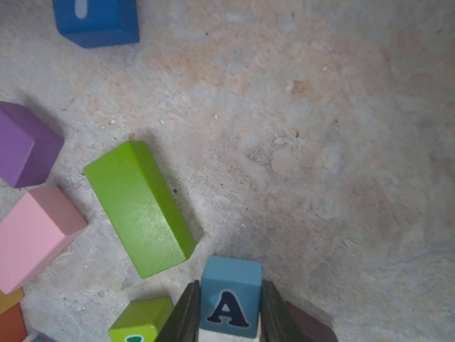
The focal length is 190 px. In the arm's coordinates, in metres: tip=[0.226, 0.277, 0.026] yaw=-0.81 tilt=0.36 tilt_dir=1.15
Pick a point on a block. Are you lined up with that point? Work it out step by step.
Block: at (231, 271)
Going straight down, the gripper lands at: (231, 289)
Offset right in the image ≈ 0.000 m
Offset up in the image ≈ 0.011 m
Image right, in the arm's axes = (cos(yaw), sin(yaw)) = (cos(-0.81), sin(-0.81)) = (0.689, -0.724)
Image up, in the arm's axes = (-sin(yaw), cos(yaw)) = (0.724, 0.689)
Move = offset right × image right + offset up × image up = 0.000 × (0.689, -0.724) + 0.011 × (0.724, 0.689) = (0.008, 0.008) m
New position = tip + move = (0.226, 0.277) + (0.008, 0.008) = (0.234, 0.285) m
Distance to move = √(0.008² + 0.008²) = 0.011 m
Lined up (within 0.02 m)? 0.011 < 0.02, so yes
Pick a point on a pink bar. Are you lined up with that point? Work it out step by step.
Pink bar: at (27, 236)
Going straight down, the gripper lands at: (231, 289)
Offset right in the image ≈ -0.117 m
Offset up in the image ≈ 0.018 m
Image right, in the arm's axes = (cos(yaw), sin(yaw)) = (cos(-0.81), sin(-0.81)) = (0.689, -0.724)
Image up, in the arm's axes = (-sin(yaw), cos(yaw)) = (0.724, 0.689)
Move = offset right × image right + offset up × image up = -0.117 × (0.689, -0.724) + 0.018 × (0.724, 0.689) = (-0.068, 0.097) m
New position = tip + move = (0.226, 0.277) + (-0.068, 0.097) = (0.158, 0.374) m
Distance to move = √((-0.068)² + 0.097²) = 0.118 m
Lined up (within 0.02 m)? 0.118 ≥ 0.02, so no
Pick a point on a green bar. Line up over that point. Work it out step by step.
Green bar: at (139, 207)
Going straight down, the gripper lands at: (231, 289)
Offset right in the image ≈ -0.046 m
Offset up in the image ≈ 0.037 m
Image right, in the arm's axes = (cos(yaw), sin(yaw)) = (cos(-0.81), sin(-0.81)) = (0.689, -0.724)
Image up, in the arm's axes = (-sin(yaw), cos(yaw)) = (0.724, 0.689)
Move = offset right × image right + offset up × image up = -0.046 × (0.689, -0.724) + 0.037 × (0.724, 0.689) = (-0.005, 0.059) m
New position = tip + move = (0.226, 0.277) + (-0.005, 0.059) = (0.221, 0.336) m
Distance to move = √((-0.005)² + 0.059²) = 0.059 m
Already lined up (within 0.02 m)? 0.059 ≥ 0.02, so no
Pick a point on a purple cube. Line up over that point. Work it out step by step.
Purple cube: at (16, 142)
Going straight down, the gripper lands at: (231, 289)
Offset right in the image ≈ -0.111 m
Offset up in the image ≈ 0.066 m
Image right, in the arm's axes = (cos(yaw), sin(yaw)) = (cos(-0.81), sin(-0.81)) = (0.689, -0.724)
Image up, in the arm's axes = (-sin(yaw), cos(yaw)) = (0.724, 0.689)
Move = offset right × image right + offset up × image up = -0.111 × (0.689, -0.724) + 0.066 × (0.724, 0.689) = (-0.029, 0.126) m
New position = tip + move = (0.226, 0.277) + (-0.029, 0.126) = (0.197, 0.403) m
Distance to move = √((-0.029)² + 0.126²) = 0.129 m
Already lined up (within 0.02 m)? 0.129 ≥ 0.02, so no
